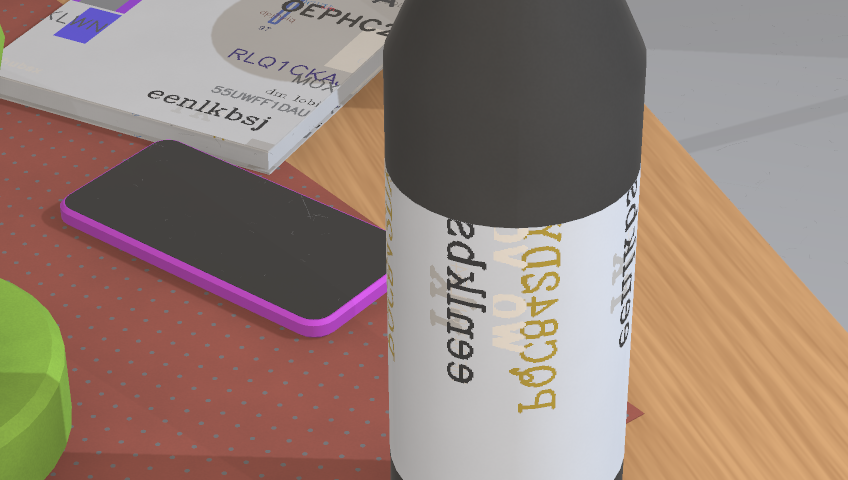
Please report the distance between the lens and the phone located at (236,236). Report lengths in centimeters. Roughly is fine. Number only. 88
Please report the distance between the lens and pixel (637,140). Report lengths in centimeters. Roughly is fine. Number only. 64
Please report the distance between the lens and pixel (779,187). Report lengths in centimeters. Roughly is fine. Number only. 260
